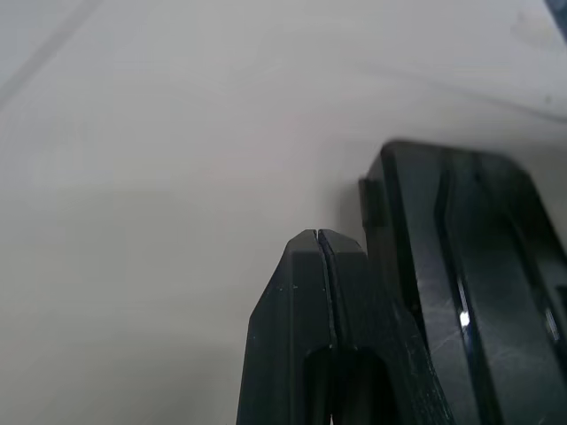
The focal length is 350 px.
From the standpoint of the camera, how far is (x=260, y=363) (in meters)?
0.058

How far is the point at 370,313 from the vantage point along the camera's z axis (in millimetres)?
61

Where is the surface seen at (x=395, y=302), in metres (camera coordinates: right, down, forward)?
(0.020, 0.017, 0.064)

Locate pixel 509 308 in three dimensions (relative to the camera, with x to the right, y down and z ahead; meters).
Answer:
(0.079, 0.034, 0.122)

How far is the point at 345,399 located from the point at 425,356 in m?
0.016

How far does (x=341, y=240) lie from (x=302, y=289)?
20mm

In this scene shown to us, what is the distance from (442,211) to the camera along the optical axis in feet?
0.463

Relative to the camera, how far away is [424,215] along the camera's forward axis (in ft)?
0.451

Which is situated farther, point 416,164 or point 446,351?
point 416,164

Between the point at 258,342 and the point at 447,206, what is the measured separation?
11.2cm

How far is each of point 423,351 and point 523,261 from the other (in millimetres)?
106

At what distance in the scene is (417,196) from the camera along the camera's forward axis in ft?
0.469

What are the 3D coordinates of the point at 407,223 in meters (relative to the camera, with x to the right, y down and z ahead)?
(0.047, 0.004, 0.134)

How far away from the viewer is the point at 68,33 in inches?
7.76

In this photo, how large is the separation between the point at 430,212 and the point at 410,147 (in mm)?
35

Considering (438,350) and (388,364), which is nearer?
(388,364)

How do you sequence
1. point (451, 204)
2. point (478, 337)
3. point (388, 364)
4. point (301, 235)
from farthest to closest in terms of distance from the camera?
point (451, 204) > point (478, 337) > point (301, 235) > point (388, 364)

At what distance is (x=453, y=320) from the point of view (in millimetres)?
114

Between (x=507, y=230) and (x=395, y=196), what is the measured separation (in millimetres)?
49

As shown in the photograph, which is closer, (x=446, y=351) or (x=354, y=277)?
(x=354, y=277)

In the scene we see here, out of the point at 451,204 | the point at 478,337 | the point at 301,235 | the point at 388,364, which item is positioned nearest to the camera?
the point at 388,364

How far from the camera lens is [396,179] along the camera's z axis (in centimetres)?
14.7

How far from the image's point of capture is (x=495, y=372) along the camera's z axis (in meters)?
0.110
